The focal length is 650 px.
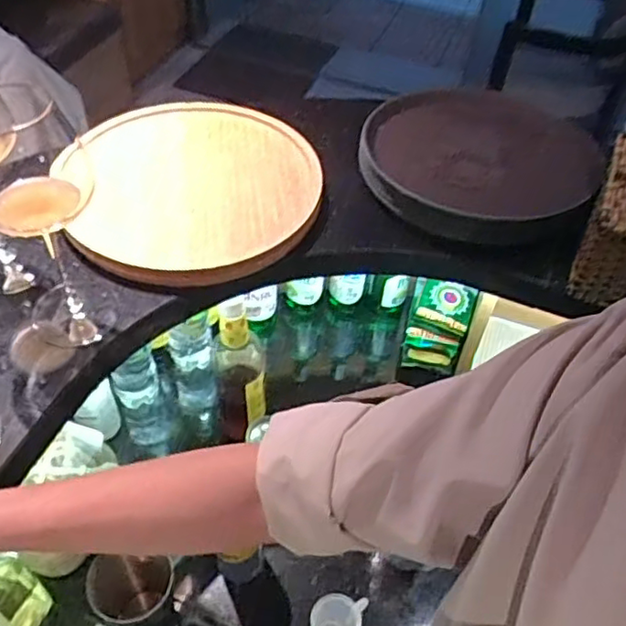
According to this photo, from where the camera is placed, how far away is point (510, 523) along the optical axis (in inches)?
12.87

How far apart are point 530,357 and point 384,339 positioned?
70.6cm

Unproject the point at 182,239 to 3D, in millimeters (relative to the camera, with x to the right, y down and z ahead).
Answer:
(-127, -72, 627)

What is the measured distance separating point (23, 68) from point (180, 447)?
4.001 feet

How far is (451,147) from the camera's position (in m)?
0.724

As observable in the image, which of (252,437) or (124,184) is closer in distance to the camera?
(124,184)

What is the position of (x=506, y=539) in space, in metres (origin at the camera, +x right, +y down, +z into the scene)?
(0.099, 0.116, 0.331)

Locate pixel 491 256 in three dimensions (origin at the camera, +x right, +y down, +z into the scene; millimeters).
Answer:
(181, -57, 657)

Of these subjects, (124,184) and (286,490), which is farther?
(124,184)

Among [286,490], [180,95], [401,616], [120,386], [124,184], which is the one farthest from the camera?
[180,95]

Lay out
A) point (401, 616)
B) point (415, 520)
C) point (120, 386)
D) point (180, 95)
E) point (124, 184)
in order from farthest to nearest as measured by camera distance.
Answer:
point (180, 95) → point (120, 386) → point (401, 616) → point (124, 184) → point (415, 520)

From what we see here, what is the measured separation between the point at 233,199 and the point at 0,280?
24.6 cm

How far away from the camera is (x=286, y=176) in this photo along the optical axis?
2.314 ft

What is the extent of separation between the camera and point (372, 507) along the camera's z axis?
37.3cm

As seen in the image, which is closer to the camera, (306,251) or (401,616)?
(306,251)

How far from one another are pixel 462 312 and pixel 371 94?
2.047 m

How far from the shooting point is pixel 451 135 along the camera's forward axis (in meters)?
0.735

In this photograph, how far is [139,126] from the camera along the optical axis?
0.733 meters

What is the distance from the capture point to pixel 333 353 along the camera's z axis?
107.1 cm

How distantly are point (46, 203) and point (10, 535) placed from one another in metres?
0.243

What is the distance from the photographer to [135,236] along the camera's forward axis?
0.617 meters

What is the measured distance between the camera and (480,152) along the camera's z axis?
0.724m

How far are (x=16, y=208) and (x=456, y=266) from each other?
0.417 metres
